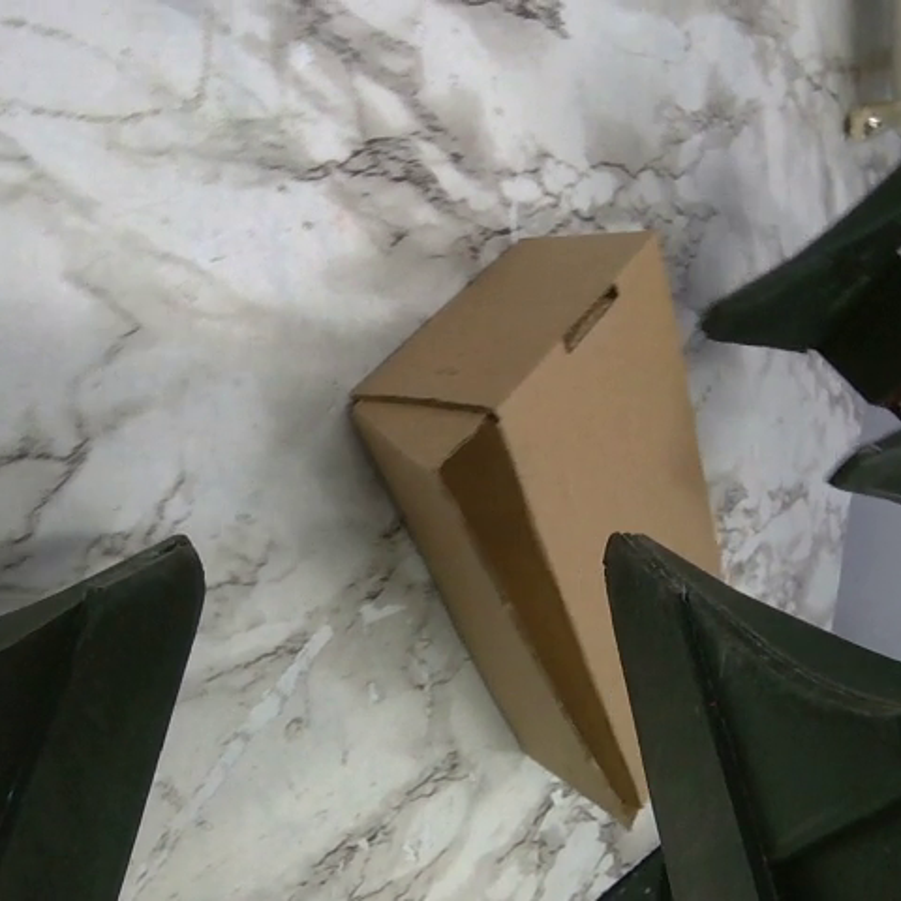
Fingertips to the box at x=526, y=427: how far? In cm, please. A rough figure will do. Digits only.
5
